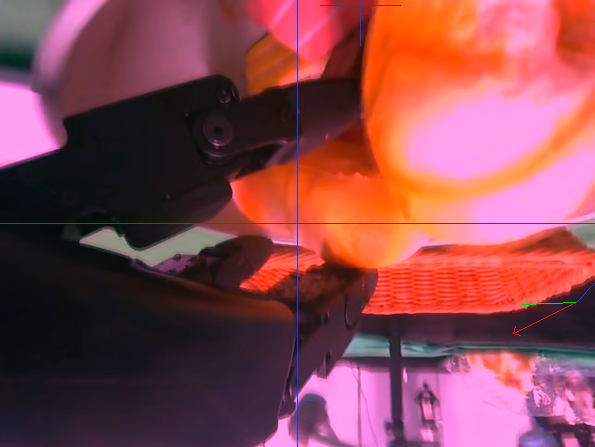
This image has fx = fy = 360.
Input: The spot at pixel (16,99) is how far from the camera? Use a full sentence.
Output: The depth at the spot at pixel (16,99) is 214 mm.
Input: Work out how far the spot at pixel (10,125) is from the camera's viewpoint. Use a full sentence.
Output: The spot at pixel (10,125) sits 233 mm from the camera.
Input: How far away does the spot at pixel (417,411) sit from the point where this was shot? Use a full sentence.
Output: The range from the camera to the spot at pixel (417,411) is 1241 mm.
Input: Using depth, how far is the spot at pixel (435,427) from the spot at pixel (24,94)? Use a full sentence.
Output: Between the spot at pixel (435,427) and the spot at pixel (24,94), the distance is 1383 mm.
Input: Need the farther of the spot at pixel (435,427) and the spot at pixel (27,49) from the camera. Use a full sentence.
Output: Of the two, the spot at pixel (435,427) and the spot at pixel (27,49), the farther is the spot at pixel (435,427).
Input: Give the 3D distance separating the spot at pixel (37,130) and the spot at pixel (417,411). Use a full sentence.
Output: A string stretched from the spot at pixel (37,130) to the spot at pixel (417,411) would measure 1360 mm.
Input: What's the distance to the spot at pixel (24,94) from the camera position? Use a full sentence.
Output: The camera sees the spot at pixel (24,94) at a depth of 211 mm.
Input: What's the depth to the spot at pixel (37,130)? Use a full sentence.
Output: The spot at pixel (37,130) sits 240 mm from the camera.
